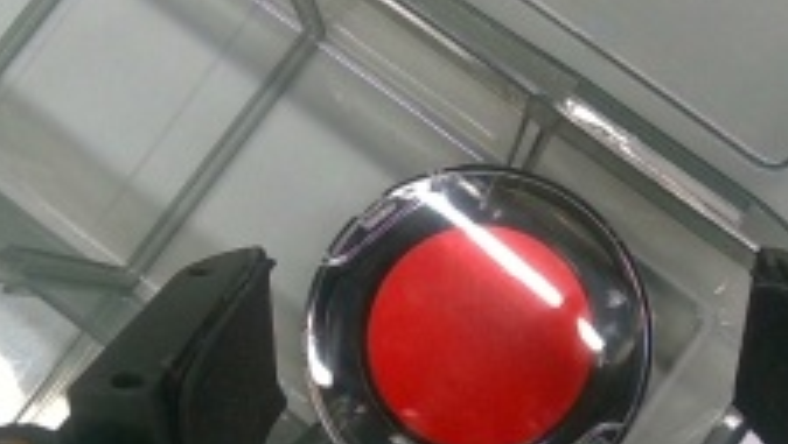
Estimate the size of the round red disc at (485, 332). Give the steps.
Actual span ≈ 4.0 cm
Edge pixels: (399, 419), (562, 256)
Span in pixels = √((562 − 399)² + (419 − 256)²) = 231 px
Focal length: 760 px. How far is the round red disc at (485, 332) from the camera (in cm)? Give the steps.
Depth = focal length × actual span ÷ span in pixels = 760 × 4.0 ÷ 231 = 13.2 cm
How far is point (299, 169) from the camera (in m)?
0.147
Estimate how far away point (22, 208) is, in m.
0.147
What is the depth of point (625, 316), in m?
0.132
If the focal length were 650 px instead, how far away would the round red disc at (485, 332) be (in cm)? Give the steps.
Depth = focal length × actual span ÷ span in pixels = 650 × 4.0 ÷ 231 = 11.3 cm
